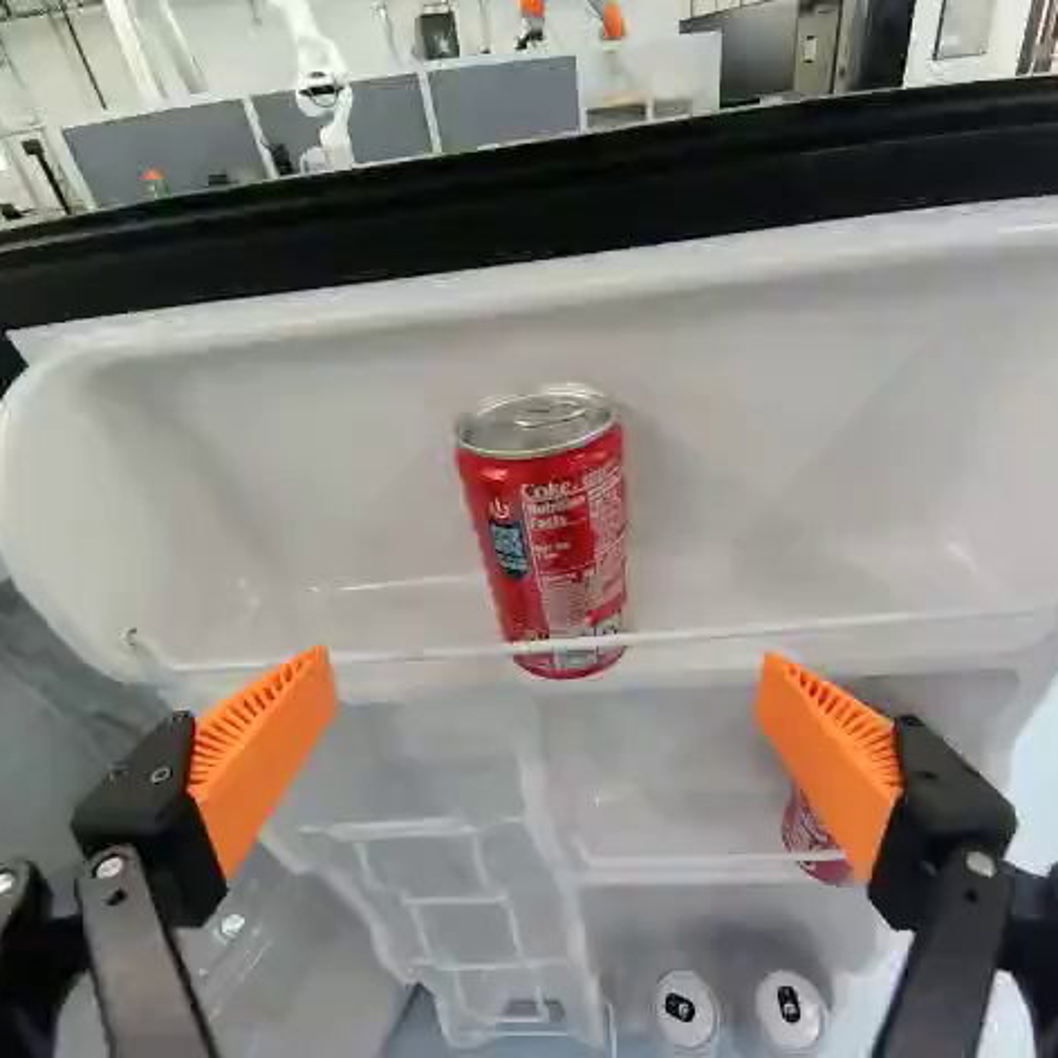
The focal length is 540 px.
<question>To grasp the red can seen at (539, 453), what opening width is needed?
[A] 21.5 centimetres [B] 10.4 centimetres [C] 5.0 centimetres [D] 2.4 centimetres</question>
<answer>[C] 5.0 centimetres</answer>
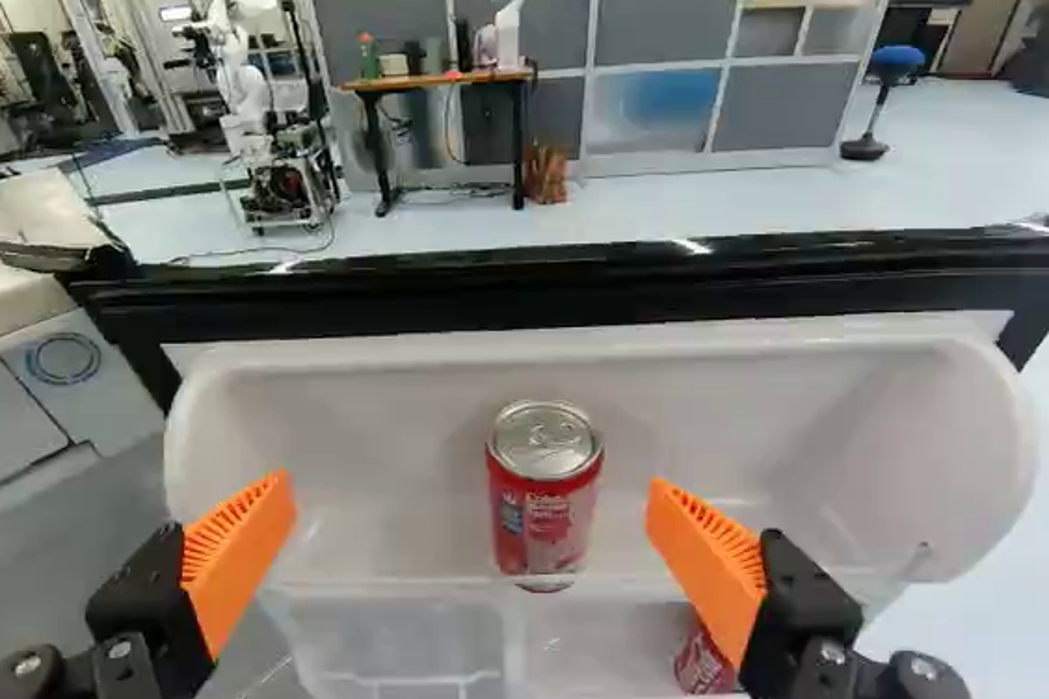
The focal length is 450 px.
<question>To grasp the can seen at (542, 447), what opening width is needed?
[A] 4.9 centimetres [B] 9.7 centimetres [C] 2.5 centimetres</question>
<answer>[A] 4.9 centimetres</answer>
